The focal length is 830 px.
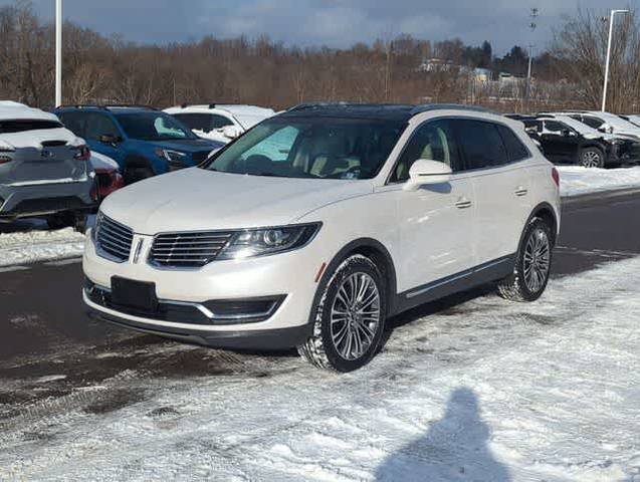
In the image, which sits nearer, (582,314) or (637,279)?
(582,314)

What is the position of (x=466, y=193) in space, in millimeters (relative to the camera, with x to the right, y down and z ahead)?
(1125, -366, 6383)

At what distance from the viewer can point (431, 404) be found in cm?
479

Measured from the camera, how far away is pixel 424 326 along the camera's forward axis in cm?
663

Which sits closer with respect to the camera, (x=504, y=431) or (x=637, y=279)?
(x=504, y=431)

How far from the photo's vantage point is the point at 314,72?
184 ft

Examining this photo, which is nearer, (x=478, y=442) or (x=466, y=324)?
(x=478, y=442)

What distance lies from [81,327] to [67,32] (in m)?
43.5

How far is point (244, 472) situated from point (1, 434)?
136 cm

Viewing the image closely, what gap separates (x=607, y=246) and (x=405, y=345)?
20.1 feet

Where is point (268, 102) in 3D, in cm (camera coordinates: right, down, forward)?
(-307, -829, 4994)

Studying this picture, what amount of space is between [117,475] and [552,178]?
5311 mm

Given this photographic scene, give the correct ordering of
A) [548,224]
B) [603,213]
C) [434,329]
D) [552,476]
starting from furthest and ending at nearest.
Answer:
1. [603,213]
2. [548,224]
3. [434,329]
4. [552,476]

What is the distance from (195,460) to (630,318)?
4.38 meters

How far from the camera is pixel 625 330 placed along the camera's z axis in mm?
6547

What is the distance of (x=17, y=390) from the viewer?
4957mm

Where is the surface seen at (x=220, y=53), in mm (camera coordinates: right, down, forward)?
(-7361, -13866, 61594)

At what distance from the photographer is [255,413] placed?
462 cm

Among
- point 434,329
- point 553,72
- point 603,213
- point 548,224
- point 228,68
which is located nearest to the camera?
point 434,329

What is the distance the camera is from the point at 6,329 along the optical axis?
6320mm

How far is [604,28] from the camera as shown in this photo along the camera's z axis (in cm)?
4353

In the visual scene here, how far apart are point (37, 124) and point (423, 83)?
135 ft

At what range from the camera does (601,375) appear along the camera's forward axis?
5441mm
